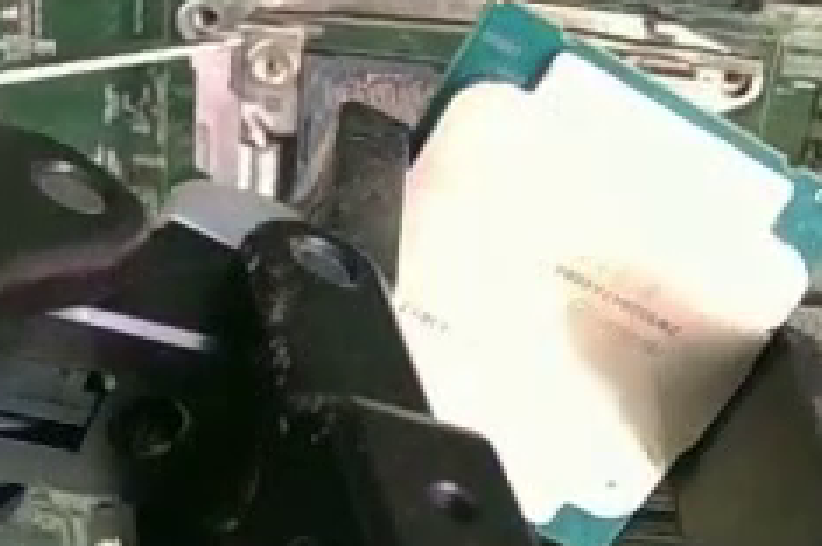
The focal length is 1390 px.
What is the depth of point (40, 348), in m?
0.101
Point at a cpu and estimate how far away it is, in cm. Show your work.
Location: (592, 309)
Edge pixels: (407, 185), (734, 389)
Apparent size = √((734 - 407)² + (389 - 185)²) = 385 px
True size ≈ 4.2 cm
Depth = focal length · true size / apparent size = 1390 · 4.2 / 385 = 15.2 cm
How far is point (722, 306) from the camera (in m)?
0.145
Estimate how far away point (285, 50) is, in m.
0.241
